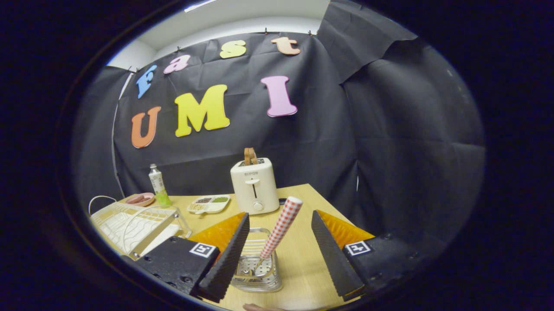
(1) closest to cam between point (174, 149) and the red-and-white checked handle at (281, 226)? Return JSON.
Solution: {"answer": "red-and-white checked handle at (281, 226)"}
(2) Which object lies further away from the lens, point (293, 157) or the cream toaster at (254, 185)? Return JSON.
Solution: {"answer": "point (293, 157)"}
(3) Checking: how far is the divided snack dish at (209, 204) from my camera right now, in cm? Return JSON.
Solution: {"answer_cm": 44.8}
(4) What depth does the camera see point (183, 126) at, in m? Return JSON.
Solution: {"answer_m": 0.622}
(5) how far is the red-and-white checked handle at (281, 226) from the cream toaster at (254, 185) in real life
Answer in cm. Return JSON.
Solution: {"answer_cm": 28.5}
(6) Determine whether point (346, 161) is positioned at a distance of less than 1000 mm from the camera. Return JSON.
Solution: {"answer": true}
